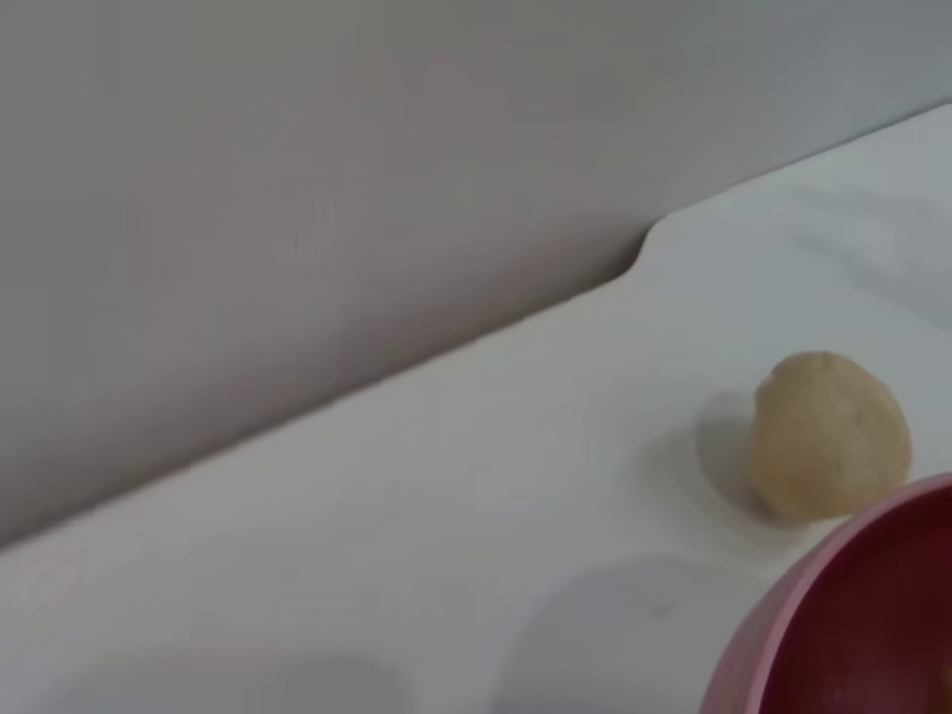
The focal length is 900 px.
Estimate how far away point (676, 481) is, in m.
0.353
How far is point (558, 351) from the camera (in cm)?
39.2
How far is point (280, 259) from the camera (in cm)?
31.9
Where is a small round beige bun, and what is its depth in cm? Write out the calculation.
Location: (830, 439)
Opposite edges: (830, 353), (830, 516)
Size in pixels = 516 − 353 = 163 px
Real size ≈ 5.9 cm
Depth = focal length × real size / size in pixels = 900 × 5.9 / 163 = 32.6 cm
